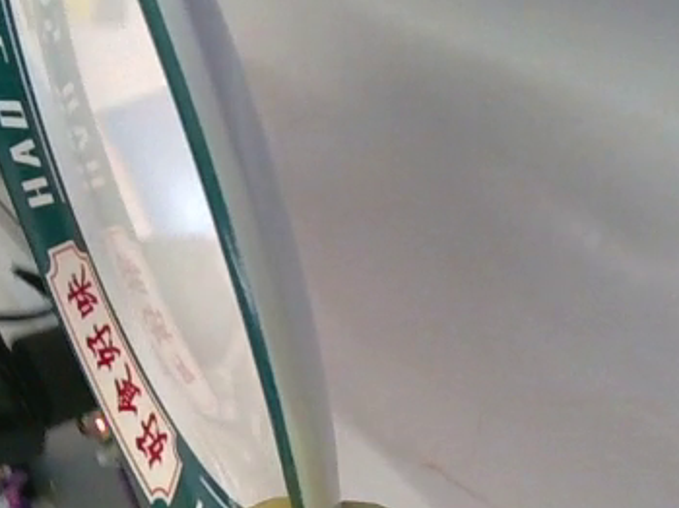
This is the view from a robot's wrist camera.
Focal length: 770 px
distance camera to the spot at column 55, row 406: 0.444m
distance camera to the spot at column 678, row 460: 0.207m
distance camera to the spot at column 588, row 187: 0.207m
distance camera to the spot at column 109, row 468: 0.577m
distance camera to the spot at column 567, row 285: 0.221m
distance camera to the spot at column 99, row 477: 0.608m
